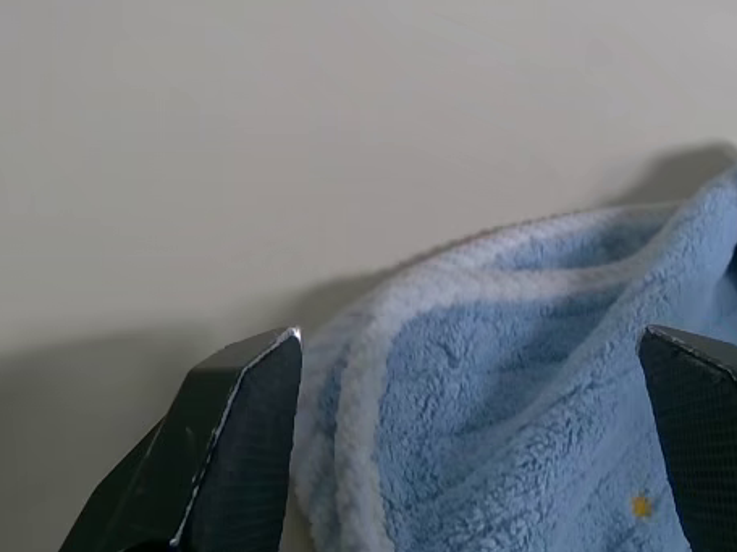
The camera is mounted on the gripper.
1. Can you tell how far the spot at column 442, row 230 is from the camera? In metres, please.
Measured from the camera, the spot at column 442, row 230 is 0.159 metres away.
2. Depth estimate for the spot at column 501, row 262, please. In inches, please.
The depth of the spot at column 501, row 262 is 6.1 inches.
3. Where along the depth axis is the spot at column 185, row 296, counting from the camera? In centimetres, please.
From where the picture was taken, the spot at column 185, row 296 is about 11.8 centimetres away.
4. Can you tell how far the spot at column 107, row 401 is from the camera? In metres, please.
In camera coordinates, the spot at column 107, row 401 has a depth of 0.101 metres.
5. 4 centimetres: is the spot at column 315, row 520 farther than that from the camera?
Yes.
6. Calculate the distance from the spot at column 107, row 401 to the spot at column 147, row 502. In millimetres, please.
The real-world distance between the spot at column 107, row 401 and the spot at column 147, row 502 is approximately 43 millimetres.
